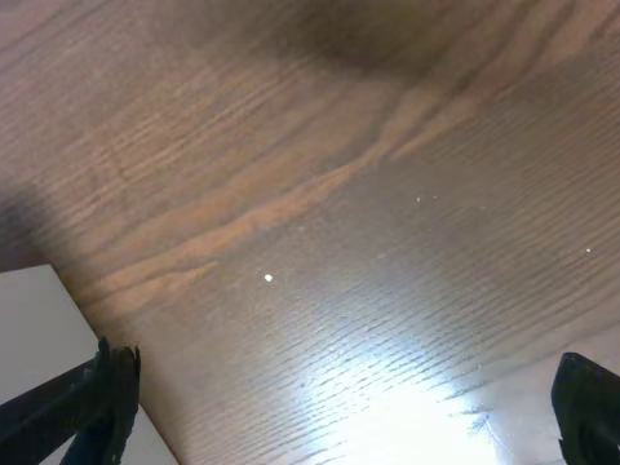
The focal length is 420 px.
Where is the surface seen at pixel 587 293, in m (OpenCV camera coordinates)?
(0.180, 0.040, 0.257)

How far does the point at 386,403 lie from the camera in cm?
28.6

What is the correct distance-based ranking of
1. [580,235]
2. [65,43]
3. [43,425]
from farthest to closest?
1. [65,43]
2. [580,235]
3. [43,425]

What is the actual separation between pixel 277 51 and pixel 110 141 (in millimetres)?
135

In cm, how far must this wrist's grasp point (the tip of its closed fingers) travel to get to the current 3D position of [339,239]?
19.1

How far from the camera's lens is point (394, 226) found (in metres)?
0.28

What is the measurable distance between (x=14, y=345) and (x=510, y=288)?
30.5cm

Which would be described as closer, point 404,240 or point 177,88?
point 404,240

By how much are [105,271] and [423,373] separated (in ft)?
0.78

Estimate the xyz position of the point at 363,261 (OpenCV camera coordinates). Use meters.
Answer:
(0.037, 0.020, 0.281)

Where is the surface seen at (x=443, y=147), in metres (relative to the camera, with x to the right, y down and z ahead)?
(0.087, -0.055, 0.266)

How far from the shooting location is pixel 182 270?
0.30 metres

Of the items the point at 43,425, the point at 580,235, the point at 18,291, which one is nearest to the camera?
the point at 43,425

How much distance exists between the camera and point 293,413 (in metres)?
0.30

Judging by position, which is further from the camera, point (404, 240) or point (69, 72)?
point (69, 72)

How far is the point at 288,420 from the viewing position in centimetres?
29.9

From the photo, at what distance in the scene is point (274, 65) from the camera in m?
0.28

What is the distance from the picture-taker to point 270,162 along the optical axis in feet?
0.94

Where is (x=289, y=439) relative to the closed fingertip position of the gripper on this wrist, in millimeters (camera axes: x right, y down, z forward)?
(-21, 113, 206)

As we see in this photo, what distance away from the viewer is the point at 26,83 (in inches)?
12.46

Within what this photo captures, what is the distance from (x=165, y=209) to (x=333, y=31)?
167mm

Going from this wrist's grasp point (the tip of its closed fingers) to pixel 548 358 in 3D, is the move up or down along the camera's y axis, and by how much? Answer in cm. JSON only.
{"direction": "down", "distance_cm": 4.9}

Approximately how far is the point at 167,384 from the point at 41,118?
0.21 meters

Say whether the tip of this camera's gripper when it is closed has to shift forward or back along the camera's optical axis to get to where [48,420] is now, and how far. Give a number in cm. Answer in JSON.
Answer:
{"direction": "back", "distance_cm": 2.3}

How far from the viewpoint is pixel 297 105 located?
28.2cm

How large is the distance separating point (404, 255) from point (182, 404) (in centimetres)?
19.4

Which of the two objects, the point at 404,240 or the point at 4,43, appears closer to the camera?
the point at 404,240
